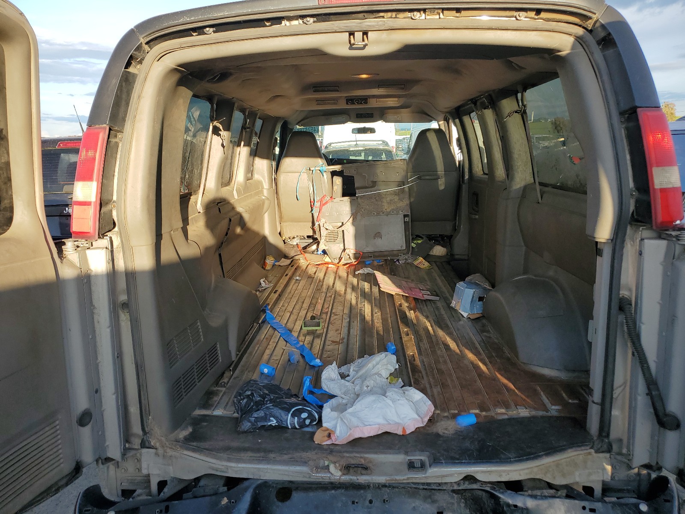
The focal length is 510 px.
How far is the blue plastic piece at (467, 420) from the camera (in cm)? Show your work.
Endpoints: (455, 422), (476, 418)
Actual size ≈ 7.7 cm
Size in the image = √((476 − 455)² + (422 − 418)²) = 21 px
Depth = focal length × actual size / size in the image = 510 × 7.7 / 21 = 187.0 cm
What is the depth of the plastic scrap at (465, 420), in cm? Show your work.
Endpoints: (455, 422), (476, 418)
Actual size ≈ 7.7 cm
Size in the image = √((476 − 455)² + (422 − 418)²) = 21 px
Depth = focal length × actual size / size in the image = 510 × 7.7 / 21 = 187.0 cm
